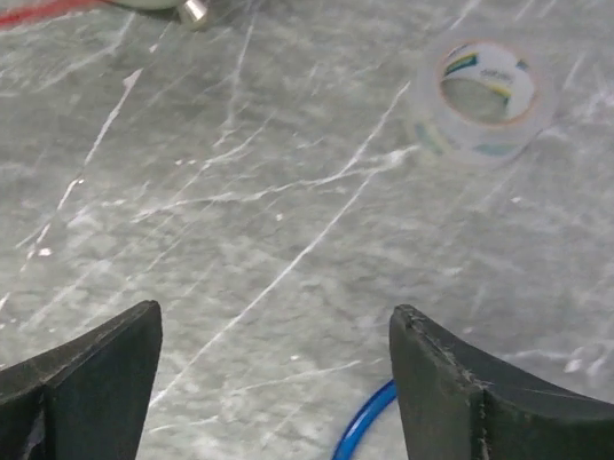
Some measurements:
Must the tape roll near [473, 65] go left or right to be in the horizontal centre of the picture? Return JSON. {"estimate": "left"}
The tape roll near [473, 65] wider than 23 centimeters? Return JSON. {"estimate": false}
